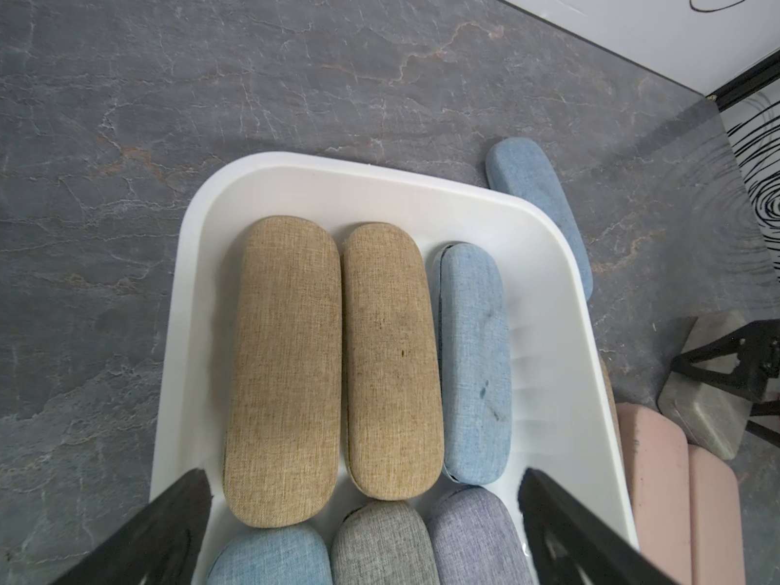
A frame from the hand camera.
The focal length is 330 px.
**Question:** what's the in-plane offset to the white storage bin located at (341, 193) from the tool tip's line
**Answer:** About 15 mm left and 50 mm up.

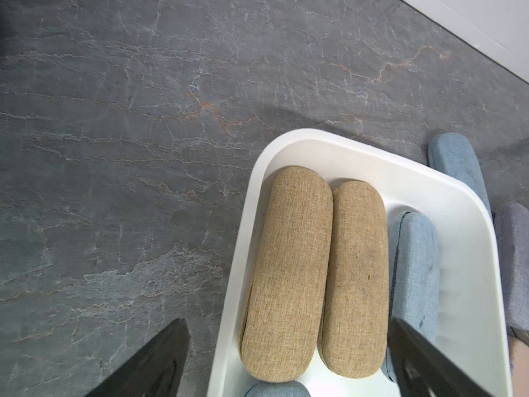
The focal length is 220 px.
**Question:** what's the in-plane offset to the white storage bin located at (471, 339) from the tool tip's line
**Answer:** About 177 mm right and 123 mm down.

